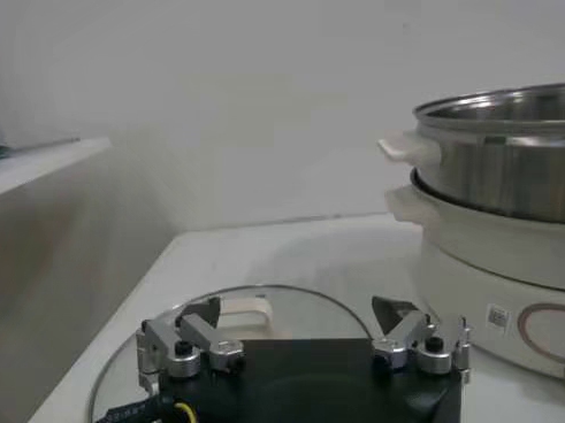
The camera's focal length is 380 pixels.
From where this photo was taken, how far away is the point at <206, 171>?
Roughly 71 cm.
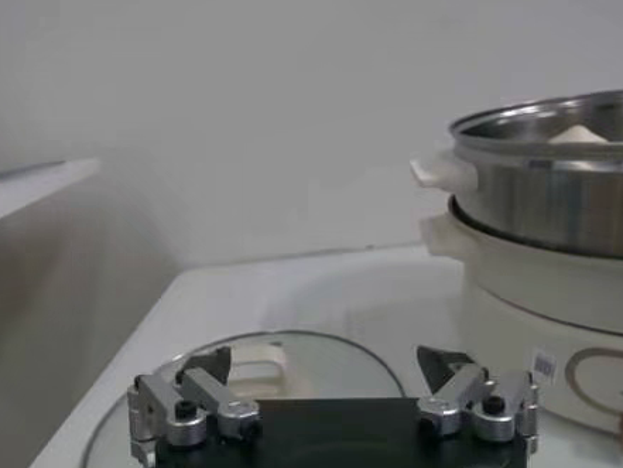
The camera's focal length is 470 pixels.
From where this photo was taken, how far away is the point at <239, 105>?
Roughly 69 cm.
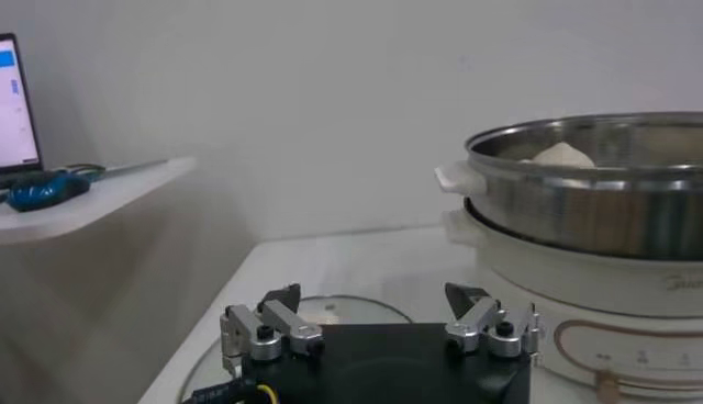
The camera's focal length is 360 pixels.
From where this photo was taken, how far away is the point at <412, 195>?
Roughly 74 cm.
